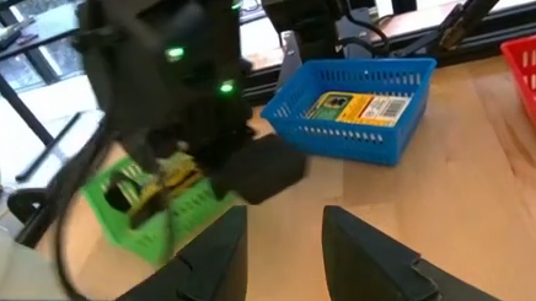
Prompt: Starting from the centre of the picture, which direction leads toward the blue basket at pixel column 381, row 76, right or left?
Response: right

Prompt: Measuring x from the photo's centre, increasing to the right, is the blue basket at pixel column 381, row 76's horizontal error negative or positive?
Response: positive

